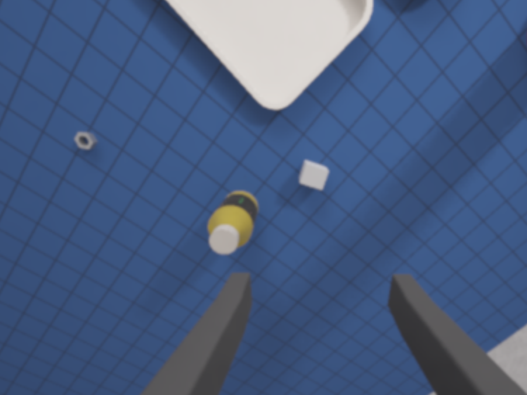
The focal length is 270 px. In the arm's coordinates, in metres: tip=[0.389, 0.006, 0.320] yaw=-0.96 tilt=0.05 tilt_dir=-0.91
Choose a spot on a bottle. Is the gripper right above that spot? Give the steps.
Bottle: at (232, 222)
Going straight down, the gripper lands at: (300, 182)
Offset right in the image ≈ -0.081 m
Offset up in the image ≈ -0.030 m
Image right, in the arm's axes = (cos(yaw), sin(yaw)) = (cos(-0.96), sin(-0.96)) = (0.574, -0.819)
Image up, in the arm's axes = (-sin(yaw), cos(yaw)) = (0.819, 0.574)
Move = offset right * image right + offset up * image up = -0.081 * (0.574, -0.819) + (-0.030) * (0.819, 0.574) = (-0.071, 0.049) m
New position = tip + move = (0.389, 0.006) + (-0.071, 0.049) = (0.318, 0.055) m
Distance to move = sqrt((-0.071)^2 + 0.049^2) = 0.086 m
Lined up (within 0.02 m)? 0.086 >= 0.02, so no
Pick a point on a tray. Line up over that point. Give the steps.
Tray: at (267, 14)
Going straight down, the gripper lands at: (300, 182)
Offset right in the image ≈ -0.039 m
Offset up in the image ≈ 0.193 m
Image right, in the arm's axes = (cos(yaw), sin(yaw)) = (cos(-0.96), sin(-0.96)) = (0.574, -0.819)
Image up, in the arm's axes = (-sin(yaw), cos(yaw)) = (0.819, 0.574)
Move = offset right * image right + offset up * image up = -0.039 * (0.574, -0.819) + 0.193 * (0.819, 0.574) = (0.136, 0.143) m
New position = tip + move = (0.389, 0.006) + (0.136, 0.143) = (0.525, 0.149) m
Distance to move = sqrt(0.136^2 + 0.143^2) = 0.197 m
Lined up already (within 0.02 m)? 0.197 >= 0.02, so no
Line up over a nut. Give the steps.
Nut: at (83, 144)
Going straight down, the gripper lands at: (300, 182)
Offset right in the image ≈ -0.287 m
Offset up in the image ≈ 0.046 m
Image right, in the arm's axes = (cos(yaw), sin(yaw)) = (cos(-0.96), sin(-0.96)) = (0.574, -0.819)
Image up, in the arm's axes = (-sin(yaw), cos(yaw)) = (0.819, 0.574)
Move = offset right * image right + offset up * image up = -0.287 * (0.574, -0.819) + 0.046 * (0.819, 0.574) = (-0.127, 0.261) m
New position = tip + move = (0.389, 0.006) + (-0.127, 0.261) = (0.262, 0.267) m
Distance to move = sqrt((-0.127)^2 + 0.261^2) = 0.290 m
Lined up already (within 0.02 m)? 0.290 >= 0.02, so no
